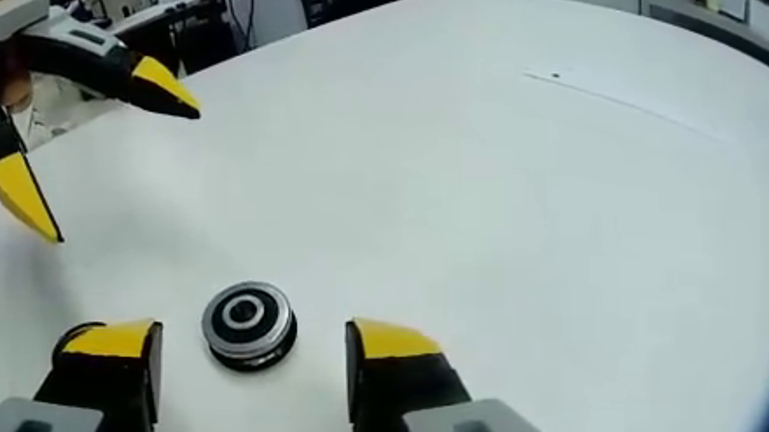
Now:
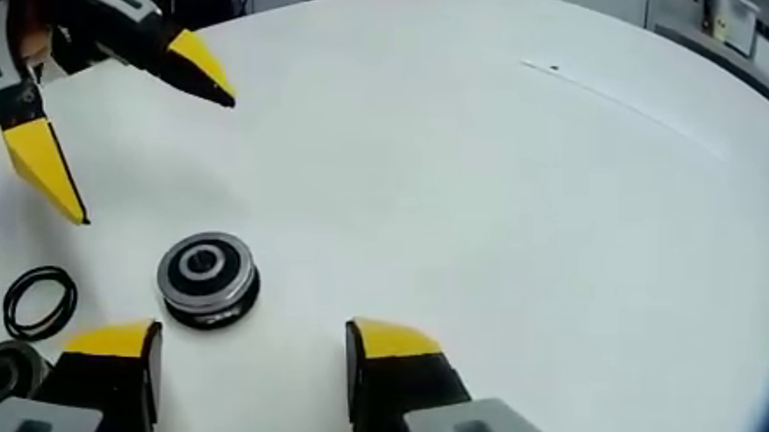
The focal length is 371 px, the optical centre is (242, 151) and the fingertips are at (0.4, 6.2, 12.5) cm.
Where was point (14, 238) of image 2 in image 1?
[44, 285]
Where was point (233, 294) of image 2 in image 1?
[274, 339]
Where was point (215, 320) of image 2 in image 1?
[259, 363]
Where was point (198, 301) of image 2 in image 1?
[242, 348]
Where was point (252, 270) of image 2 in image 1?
[289, 315]
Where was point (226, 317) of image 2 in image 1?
[268, 359]
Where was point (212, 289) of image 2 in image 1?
[254, 336]
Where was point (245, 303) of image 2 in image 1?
[285, 345]
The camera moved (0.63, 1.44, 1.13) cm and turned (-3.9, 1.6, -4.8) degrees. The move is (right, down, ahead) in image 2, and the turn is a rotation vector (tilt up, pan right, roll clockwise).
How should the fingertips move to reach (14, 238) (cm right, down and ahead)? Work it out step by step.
In image 1: (44, 285)
Lens distortion: too large to triangulate
Depth ≈ 20.9 cm
Right of the camera ≈ -15.2 cm
Down from the camera ≈ 5.8 cm
Offset = (right, down, depth) − fingertips = (-15.2, 5.8, 20.9) − (0.4, 6.2, 12.5) = (-15.6, -0.4, 8.4) cm
Between the fingers? no
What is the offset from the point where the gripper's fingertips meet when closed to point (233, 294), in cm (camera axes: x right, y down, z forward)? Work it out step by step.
In image 1: (274, 339)
Lens distortion: too large to triangulate
Depth ≈ 13.8 cm
Right of the camera ≈ -0.4 cm
Down from the camera ≈ 5.6 cm
Offset = (right, down, depth) − fingertips = (-0.4, 5.6, 13.8) − (0.4, 6.2, 12.5) = (-0.8, -0.6, 1.3) cm
Between the fingers? maybe
